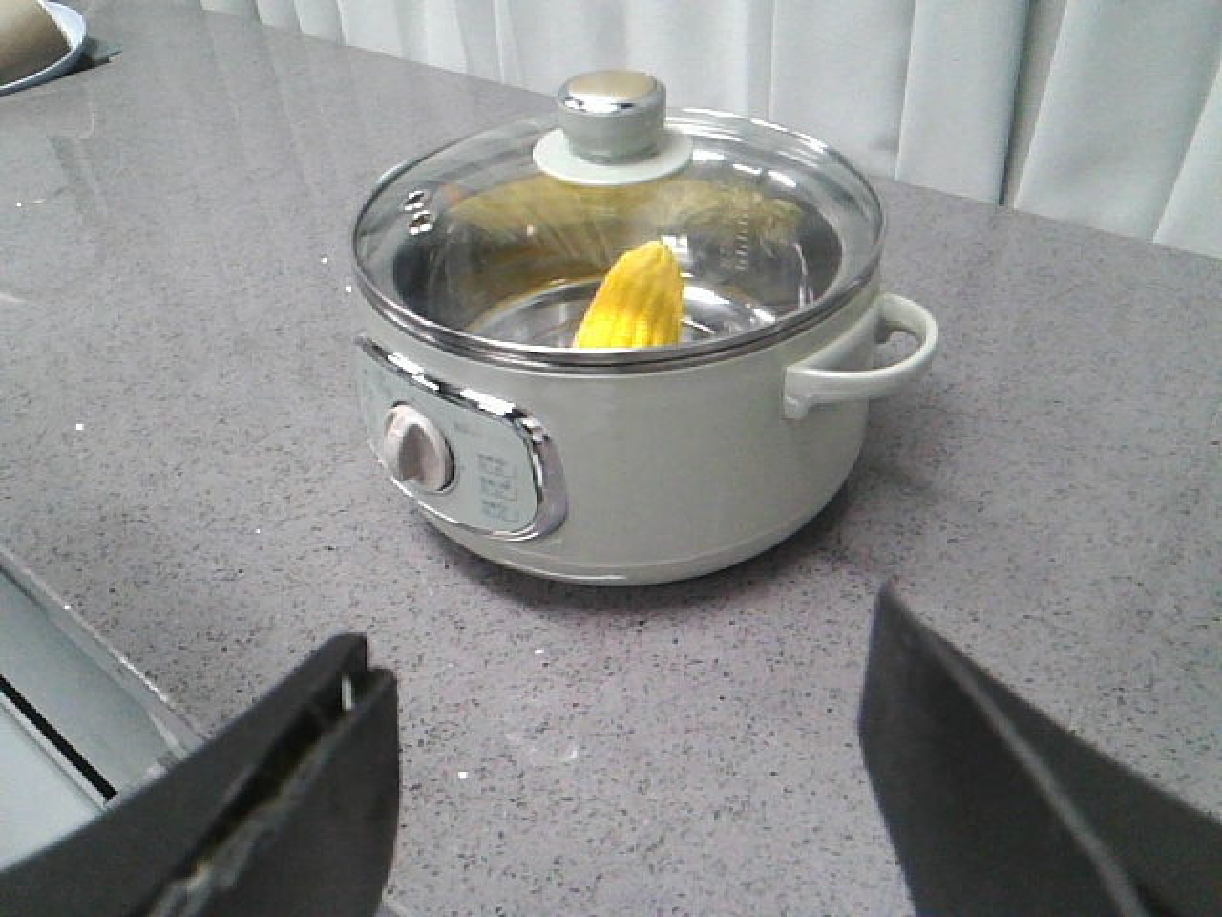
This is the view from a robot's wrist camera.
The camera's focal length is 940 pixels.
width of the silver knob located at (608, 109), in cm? About 4.4 cm.
